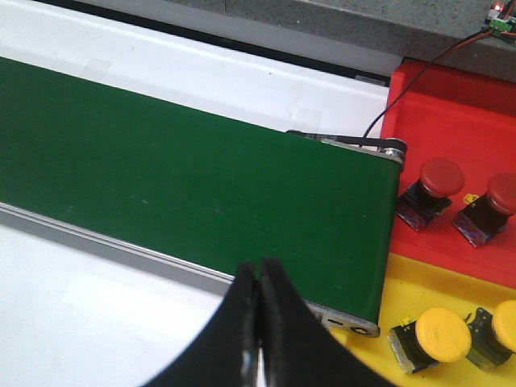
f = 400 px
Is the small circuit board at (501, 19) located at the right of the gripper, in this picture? Yes
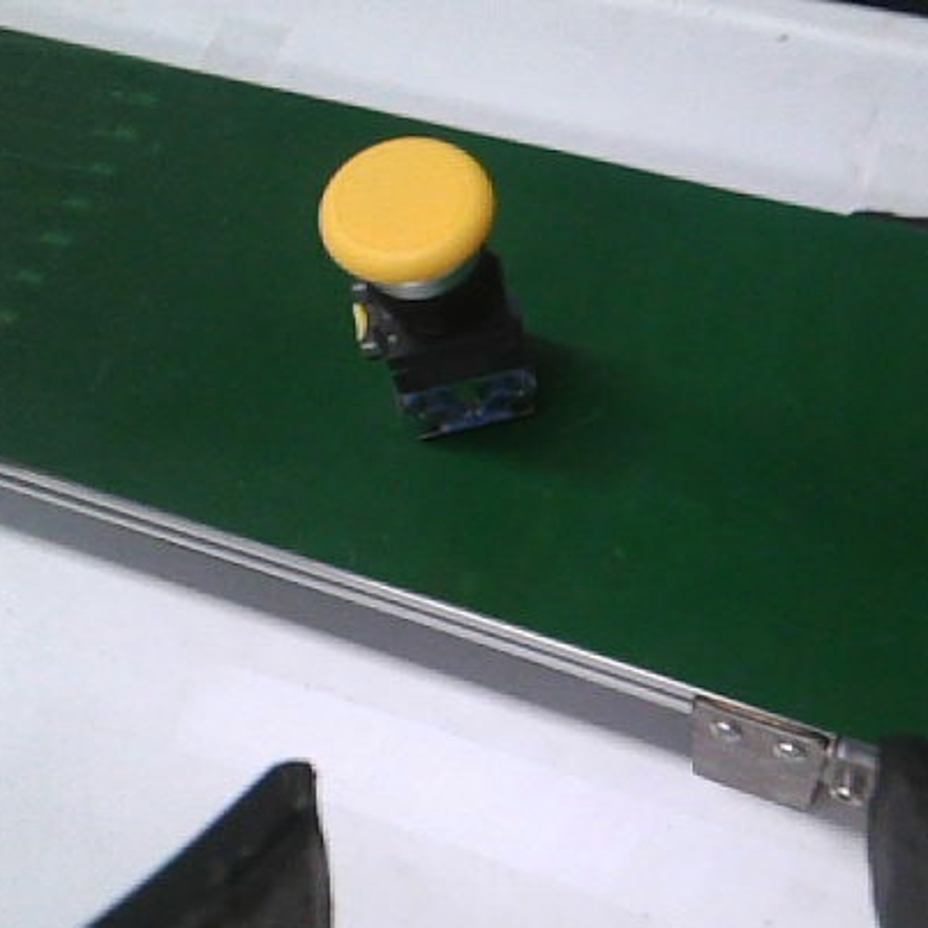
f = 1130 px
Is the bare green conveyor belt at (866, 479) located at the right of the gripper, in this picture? Yes
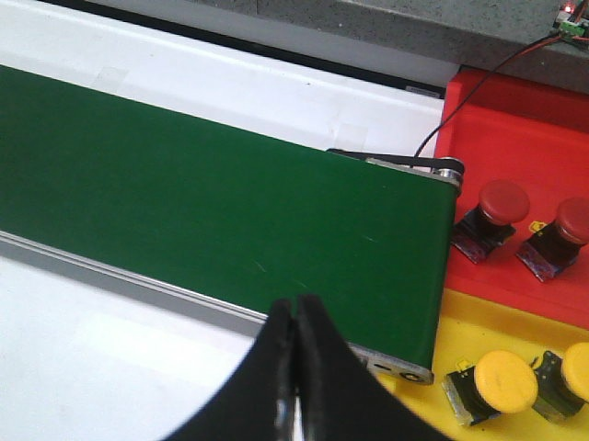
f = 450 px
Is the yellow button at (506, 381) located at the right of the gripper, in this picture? Yes
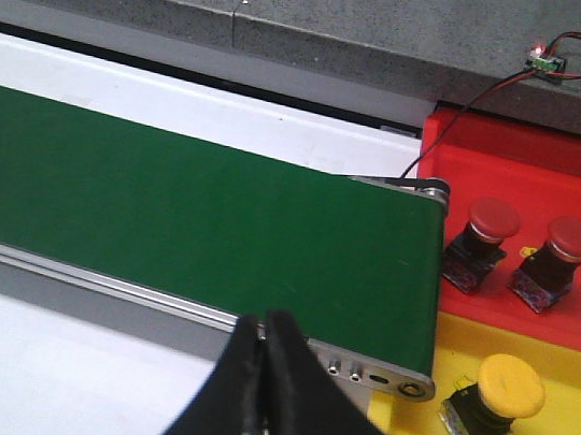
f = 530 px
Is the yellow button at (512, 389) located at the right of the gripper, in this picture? Yes
